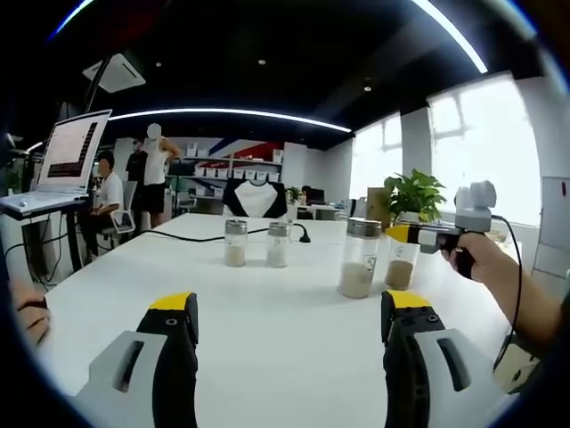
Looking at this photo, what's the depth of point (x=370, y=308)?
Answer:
Around 22.9 cm
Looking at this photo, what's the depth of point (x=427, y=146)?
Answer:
Around 211.9 cm
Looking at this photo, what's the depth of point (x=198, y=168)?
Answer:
Around 464.1 cm
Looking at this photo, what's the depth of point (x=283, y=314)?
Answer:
Around 21.3 cm
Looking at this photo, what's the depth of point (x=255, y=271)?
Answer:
Around 34.4 cm
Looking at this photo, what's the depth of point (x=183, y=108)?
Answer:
Around 309.9 cm
